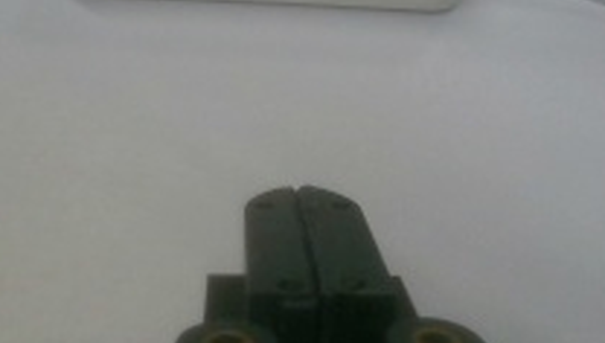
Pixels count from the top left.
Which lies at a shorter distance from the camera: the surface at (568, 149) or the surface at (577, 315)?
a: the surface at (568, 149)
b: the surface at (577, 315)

b

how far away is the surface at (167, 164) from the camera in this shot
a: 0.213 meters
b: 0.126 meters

a

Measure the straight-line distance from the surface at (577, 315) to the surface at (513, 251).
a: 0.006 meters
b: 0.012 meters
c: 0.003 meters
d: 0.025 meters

d

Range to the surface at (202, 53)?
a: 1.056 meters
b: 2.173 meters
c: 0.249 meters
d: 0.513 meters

c

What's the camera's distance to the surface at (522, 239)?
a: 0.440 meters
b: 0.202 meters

b

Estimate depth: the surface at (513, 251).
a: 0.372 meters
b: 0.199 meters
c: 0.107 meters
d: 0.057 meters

b

